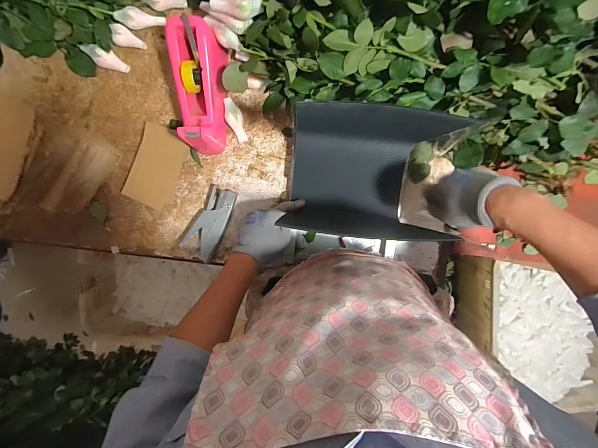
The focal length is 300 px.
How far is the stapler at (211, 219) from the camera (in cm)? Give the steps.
Endpoints: (236, 192), (199, 259)
Real span: about 15.1 cm
Span in pixels = sqrt((236 - 199)^2 + (259 - 192)^2) = 77 px
Depth = focal length * real span / span in pixels = 300 * 15.1 / 77 = 58.8 cm
